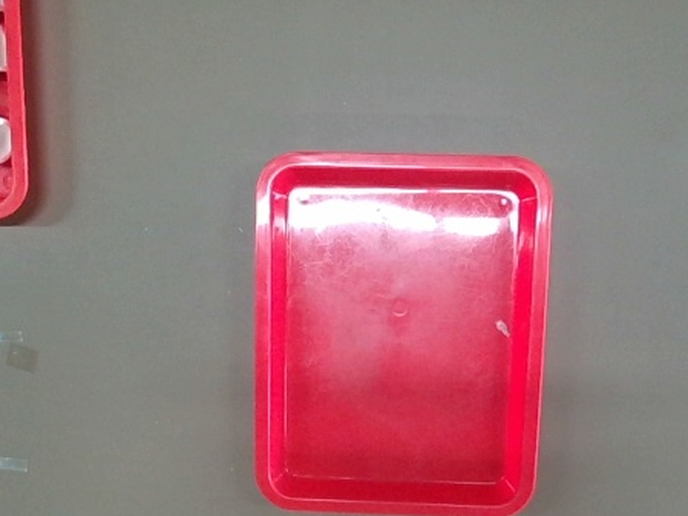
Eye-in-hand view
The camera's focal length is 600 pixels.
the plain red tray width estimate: 10.5 inches
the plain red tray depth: 22.5 inches
